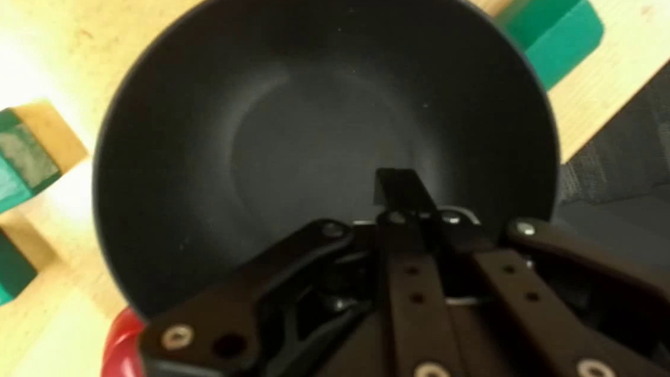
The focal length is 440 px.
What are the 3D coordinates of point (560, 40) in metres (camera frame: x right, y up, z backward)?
(0.089, 0.059, -0.174)

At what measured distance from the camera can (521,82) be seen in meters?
0.160

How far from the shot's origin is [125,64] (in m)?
0.193

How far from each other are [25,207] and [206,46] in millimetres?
133

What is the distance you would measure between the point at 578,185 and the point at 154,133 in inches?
54.29

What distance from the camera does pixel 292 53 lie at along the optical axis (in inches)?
7.38

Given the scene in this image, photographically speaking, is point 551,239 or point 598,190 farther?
point 598,190

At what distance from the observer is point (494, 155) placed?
0.186 metres

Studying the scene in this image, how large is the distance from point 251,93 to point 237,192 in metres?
0.051

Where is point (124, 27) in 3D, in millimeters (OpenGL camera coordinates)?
(-91, 70, -187)

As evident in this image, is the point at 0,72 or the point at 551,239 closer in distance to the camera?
the point at 551,239

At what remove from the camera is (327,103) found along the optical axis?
207 millimetres

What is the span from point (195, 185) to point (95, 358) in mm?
136

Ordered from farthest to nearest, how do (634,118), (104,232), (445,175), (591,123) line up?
(634,118), (591,123), (445,175), (104,232)

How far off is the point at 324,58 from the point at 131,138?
0.087 metres

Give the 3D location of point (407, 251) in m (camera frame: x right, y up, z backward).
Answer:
(0.017, -0.015, -0.104)

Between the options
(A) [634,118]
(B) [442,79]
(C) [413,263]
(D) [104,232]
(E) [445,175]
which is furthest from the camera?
(A) [634,118]

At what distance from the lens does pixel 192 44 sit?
0.502 ft

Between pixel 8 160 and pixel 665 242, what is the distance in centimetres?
127.6

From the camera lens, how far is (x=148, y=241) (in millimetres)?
178

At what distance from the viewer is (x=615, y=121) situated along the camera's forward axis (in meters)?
1.230

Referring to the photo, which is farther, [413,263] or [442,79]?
[442,79]

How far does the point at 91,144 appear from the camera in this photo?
0.205m
